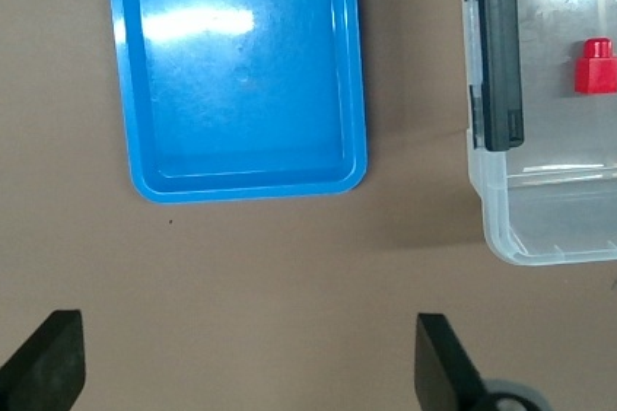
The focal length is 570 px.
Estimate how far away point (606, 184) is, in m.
0.622
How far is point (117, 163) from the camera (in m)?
0.662
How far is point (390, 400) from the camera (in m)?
0.681
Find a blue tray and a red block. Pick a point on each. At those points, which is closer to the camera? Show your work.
Blue tray: pixel (238, 40), depth ≈ 63.3 cm
Red block: pixel (597, 66), depth ≈ 57.5 cm
Compare the depths: 57.5 < 63.3
Answer: red block
